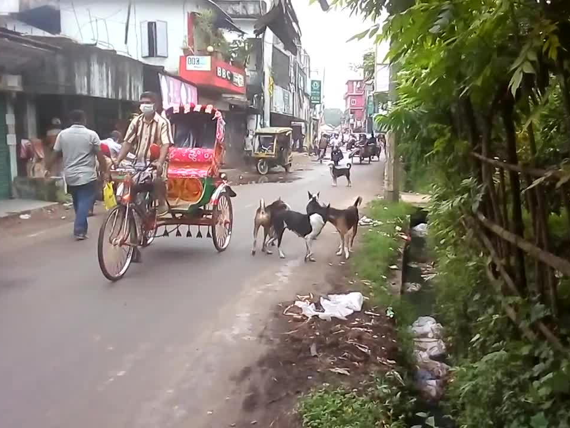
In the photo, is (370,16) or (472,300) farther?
(472,300)

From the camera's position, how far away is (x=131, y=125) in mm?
7586

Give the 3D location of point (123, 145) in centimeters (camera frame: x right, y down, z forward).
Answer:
(-190, -81, 754)

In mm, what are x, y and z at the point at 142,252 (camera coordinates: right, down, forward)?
(-1854, 500, 8307)

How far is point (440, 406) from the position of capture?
4.75 metres

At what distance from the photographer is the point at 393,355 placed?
5.16m

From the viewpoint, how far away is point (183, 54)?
81.8ft

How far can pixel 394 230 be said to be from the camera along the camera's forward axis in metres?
10.3

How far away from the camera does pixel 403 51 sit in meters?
3.32

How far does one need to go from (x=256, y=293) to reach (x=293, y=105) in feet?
128

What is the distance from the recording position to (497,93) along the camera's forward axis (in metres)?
3.61

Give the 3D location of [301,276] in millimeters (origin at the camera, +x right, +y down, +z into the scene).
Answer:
(195, 734, 7429)

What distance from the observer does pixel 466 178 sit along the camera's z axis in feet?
16.9

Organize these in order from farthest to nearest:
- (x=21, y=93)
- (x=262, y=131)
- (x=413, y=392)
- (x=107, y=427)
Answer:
(x=262, y=131) → (x=21, y=93) → (x=413, y=392) → (x=107, y=427)

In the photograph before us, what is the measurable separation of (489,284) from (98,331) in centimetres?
319

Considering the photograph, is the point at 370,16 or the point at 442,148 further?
the point at 442,148

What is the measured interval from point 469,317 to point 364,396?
5.09ft

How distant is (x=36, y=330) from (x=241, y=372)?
1.90m

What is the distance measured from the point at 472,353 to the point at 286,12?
5.85 meters

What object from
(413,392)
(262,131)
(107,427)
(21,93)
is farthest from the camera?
(262,131)

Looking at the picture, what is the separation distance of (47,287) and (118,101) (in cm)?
1341

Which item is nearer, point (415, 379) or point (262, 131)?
point (415, 379)

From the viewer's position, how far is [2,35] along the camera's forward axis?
11.5m
